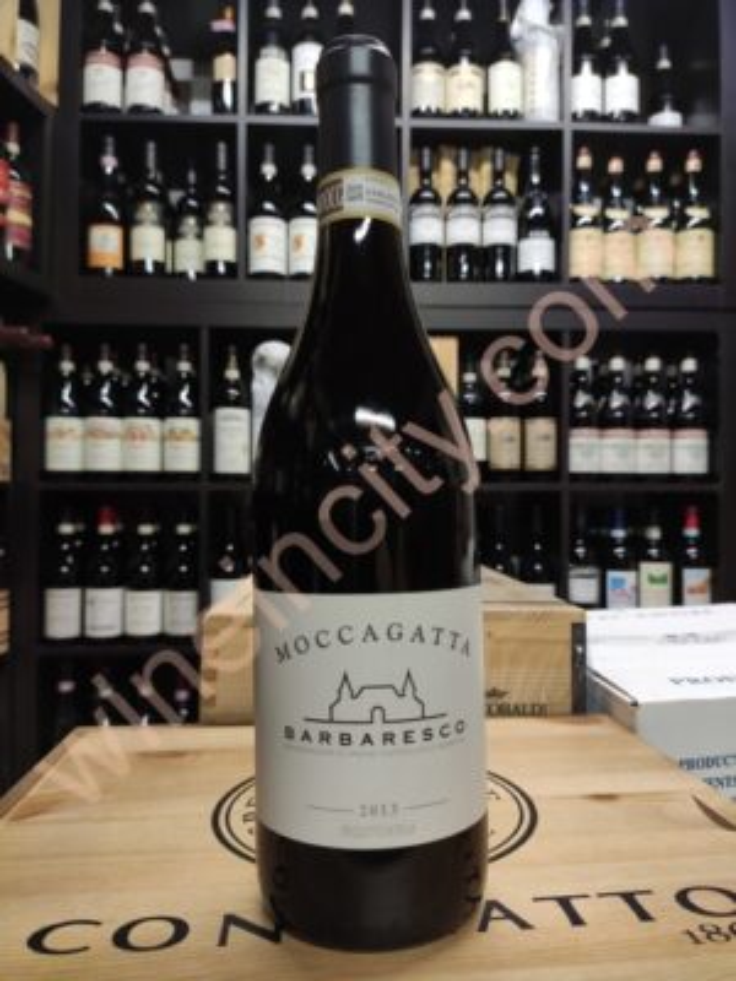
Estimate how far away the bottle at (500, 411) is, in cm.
165.6
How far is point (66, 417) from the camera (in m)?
1.550
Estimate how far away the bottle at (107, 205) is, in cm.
161.9
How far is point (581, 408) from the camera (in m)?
1.668
